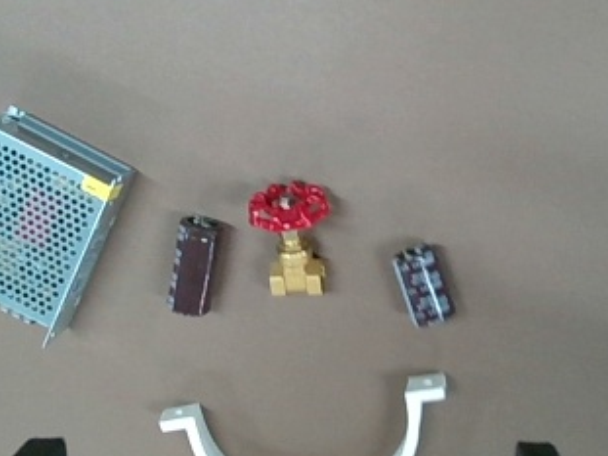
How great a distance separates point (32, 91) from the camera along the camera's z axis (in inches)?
20.53

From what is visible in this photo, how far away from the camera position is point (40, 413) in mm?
577

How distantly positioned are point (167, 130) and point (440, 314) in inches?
8.59

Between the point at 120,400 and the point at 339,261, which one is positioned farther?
the point at 120,400

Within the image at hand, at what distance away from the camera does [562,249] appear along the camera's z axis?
1.607 ft

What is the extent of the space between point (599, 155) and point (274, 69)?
216 millimetres

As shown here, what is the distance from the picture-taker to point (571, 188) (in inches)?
18.89

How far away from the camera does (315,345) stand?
1.743 feet

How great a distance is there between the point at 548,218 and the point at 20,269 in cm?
35.2

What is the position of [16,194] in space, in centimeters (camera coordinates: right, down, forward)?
(-18.7, -2.2, 50.3)

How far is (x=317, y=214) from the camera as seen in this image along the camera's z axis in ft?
1.56

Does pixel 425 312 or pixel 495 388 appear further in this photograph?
pixel 495 388

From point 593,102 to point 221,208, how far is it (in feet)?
0.83

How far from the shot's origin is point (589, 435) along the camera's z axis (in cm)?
51.6

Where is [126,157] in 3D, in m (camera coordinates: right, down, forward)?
(-0.121, -0.048, 0.521)

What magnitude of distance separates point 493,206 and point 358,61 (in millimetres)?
129

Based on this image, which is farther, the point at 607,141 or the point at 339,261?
the point at 339,261

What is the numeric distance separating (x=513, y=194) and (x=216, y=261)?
205mm

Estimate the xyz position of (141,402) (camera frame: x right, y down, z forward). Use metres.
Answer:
(-0.117, 0.126, 0.562)

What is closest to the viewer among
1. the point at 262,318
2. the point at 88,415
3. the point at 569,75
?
the point at 569,75

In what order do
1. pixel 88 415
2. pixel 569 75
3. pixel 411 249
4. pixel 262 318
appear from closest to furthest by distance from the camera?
pixel 569 75
pixel 411 249
pixel 262 318
pixel 88 415

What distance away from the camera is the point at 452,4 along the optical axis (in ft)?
1.53

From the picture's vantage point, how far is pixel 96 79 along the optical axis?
51.2cm
